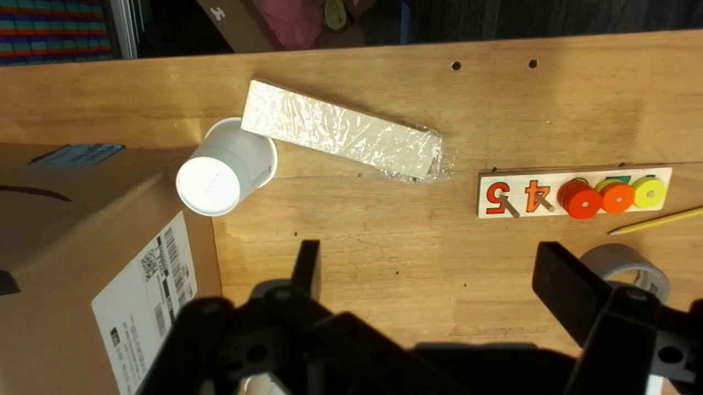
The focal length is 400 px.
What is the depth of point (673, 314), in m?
0.114
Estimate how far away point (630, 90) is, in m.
0.435
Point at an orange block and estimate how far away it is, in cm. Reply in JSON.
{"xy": [617, 197], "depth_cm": 46.3}
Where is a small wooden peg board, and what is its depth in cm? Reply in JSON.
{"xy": [519, 208], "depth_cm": 49.0}
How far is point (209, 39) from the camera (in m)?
1.167
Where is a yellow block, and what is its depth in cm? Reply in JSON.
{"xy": [651, 193], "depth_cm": 47.4}
